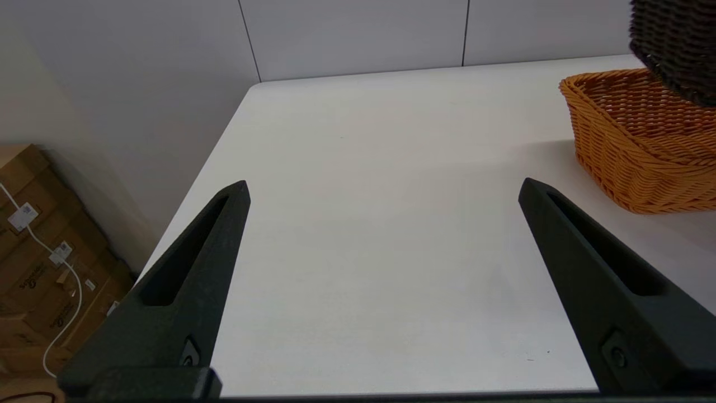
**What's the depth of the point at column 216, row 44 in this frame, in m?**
0.643

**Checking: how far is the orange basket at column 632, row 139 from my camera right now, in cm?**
32.7

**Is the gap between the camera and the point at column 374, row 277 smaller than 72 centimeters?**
yes

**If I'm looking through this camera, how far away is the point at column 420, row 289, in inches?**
12.9

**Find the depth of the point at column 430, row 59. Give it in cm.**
69.5

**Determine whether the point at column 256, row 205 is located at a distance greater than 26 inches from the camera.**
no

